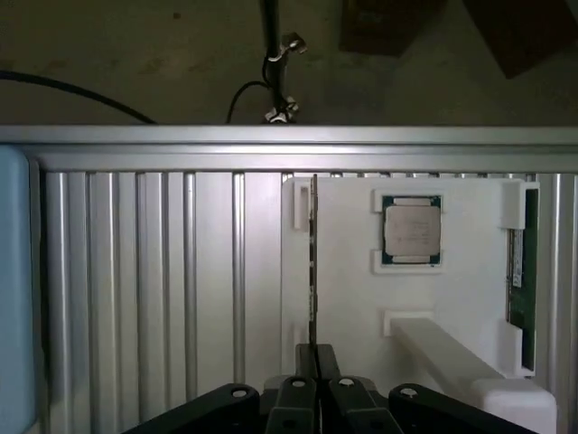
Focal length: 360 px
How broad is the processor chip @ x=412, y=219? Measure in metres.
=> About 0.04 m
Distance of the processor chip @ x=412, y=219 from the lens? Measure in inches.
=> About 11 in
